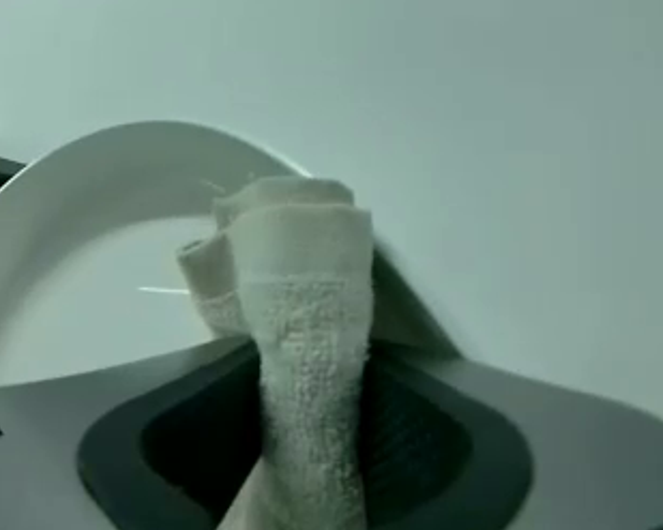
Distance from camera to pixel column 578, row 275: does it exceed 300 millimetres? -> No.
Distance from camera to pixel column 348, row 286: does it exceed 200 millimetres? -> No.
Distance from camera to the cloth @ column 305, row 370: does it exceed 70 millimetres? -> Yes.
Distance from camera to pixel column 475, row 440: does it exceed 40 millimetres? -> Yes.
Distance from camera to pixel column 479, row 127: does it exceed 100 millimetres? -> Yes.
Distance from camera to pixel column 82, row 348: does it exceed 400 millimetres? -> No.
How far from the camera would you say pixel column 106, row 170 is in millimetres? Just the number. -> 146
